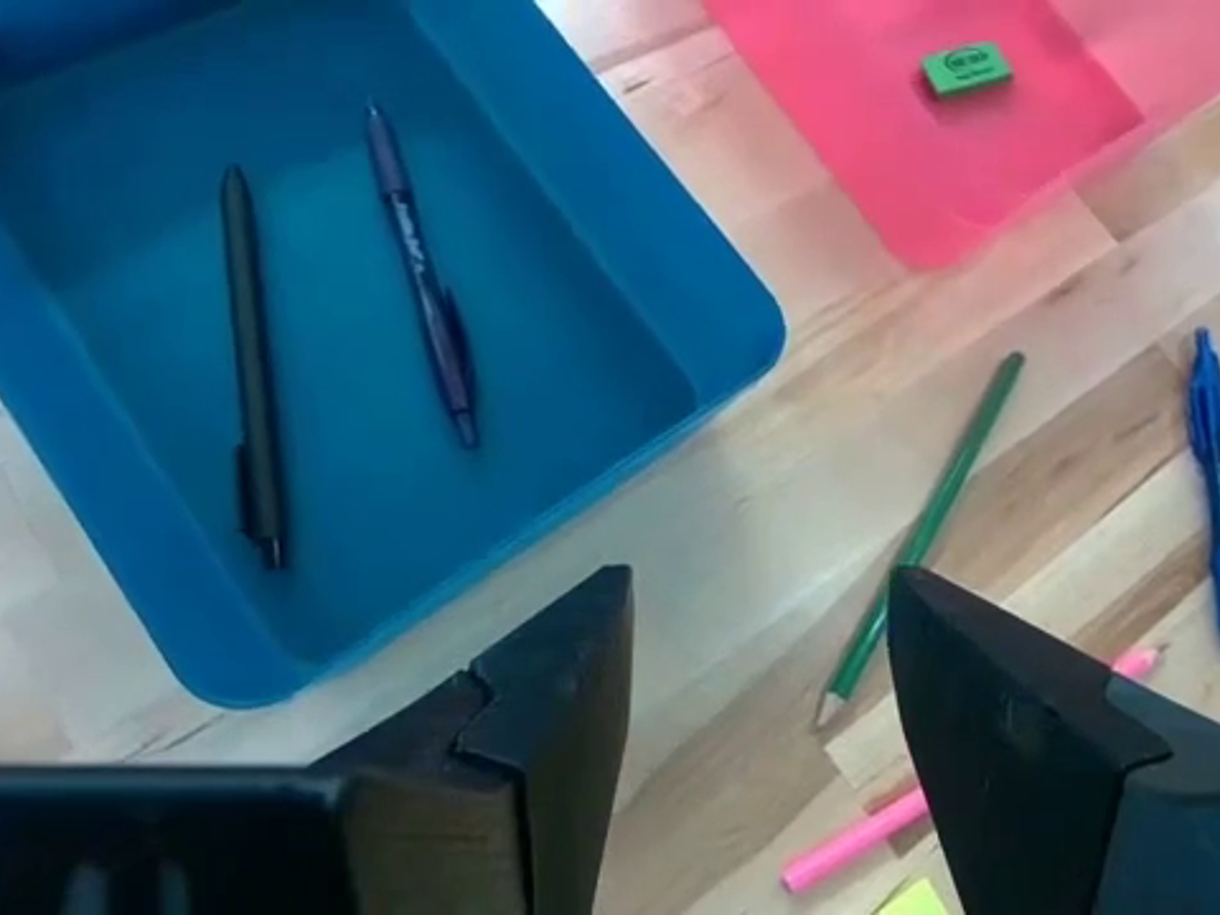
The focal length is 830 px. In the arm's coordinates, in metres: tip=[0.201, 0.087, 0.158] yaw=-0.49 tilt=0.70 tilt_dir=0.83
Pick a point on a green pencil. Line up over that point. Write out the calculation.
Green pencil: pixel (860, 649)
Spot straight below the gripper: (625, 689)
Offset right in the image ≈ 0.083 m
Offset up in the image ≈ 0.014 m
Image right, in the arm's axes = (cos(yaw), sin(yaw)) = (cos(-0.49), sin(-0.49)) = (0.882, -0.471)
Image up, in the arm's axes = (-sin(yaw), cos(yaw)) = (0.471, 0.882)
Move = offset right × image right + offset up × image up = 0.083 × (0.882, -0.471) + 0.014 × (0.471, 0.882) = (0.080, -0.027) m
Target = tip + move = (0.201, 0.087) + (0.080, -0.027) = (0.281, 0.060) m
Distance to move = √(0.080² + (-0.027)²) = 0.084 m
Lined up before the move (within 0.02 m)? 0.084 ≥ 0.02, so no
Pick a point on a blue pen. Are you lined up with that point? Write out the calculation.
Blue pen: pixel (1206, 405)
Spot straight below the gripper: (625, 689)
Offset right in the image ≈ 0.247 m
Offset up in the image ≈ 0.118 m
Image right, in the arm's axes = (cos(yaw), sin(yaw)) = (cos(-0.49), sin(-0.49)) = (0.882, -0.471)
Image up, in the arm's axes = (-sin(yaw), cos(yaw)) = (0.471, 0.882)
Move = offset right × image right + offset up × image up = 0.247 × (0.882, -0.471) + 0.118 × (0.471, 0.882) = (0.273, -0.012) m
Target = tip + move = (0.201, 0.087) + (0.273, -0.012) = (0.474, 0.075) m
Distance to move = √(0.273² + (-0.012)²) = 0.273 m
Lined up (within 0.02 m)? 0.273 ≥ 0.02, so no
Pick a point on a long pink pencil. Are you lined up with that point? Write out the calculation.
Long pink pencil: pixel (901, 814)
Spot straight below the gripper: (625, 689)
Offset right in the image ≈ 0.095 m
Offset up in the image ≈ -0.041 m
Image right, in the arm's axes = (cos(yaw), sin(yaw)) = (cos(-0.49), sin(-0.49)) = (0.882, -0.471)
Image up, in the arm's axes = (-sin(yaw), cos(yaw)) = (0.471, 0.882)
Move = offset right × image right + offset up × image up = 0.095 × (0.882, -0.471) + (-0.041) × (0.471, 0.882) = (0.064, -0.081) m
Target = tip + move = (0.201, 0.087) + (0.064, -0.081) = (0.265, 0.006) m
Distance to move = √(0.064² + (-0.081)²) = 0.103 m
Lined up (within 0.02 m)? 0.103 ≥ 0.02, so no
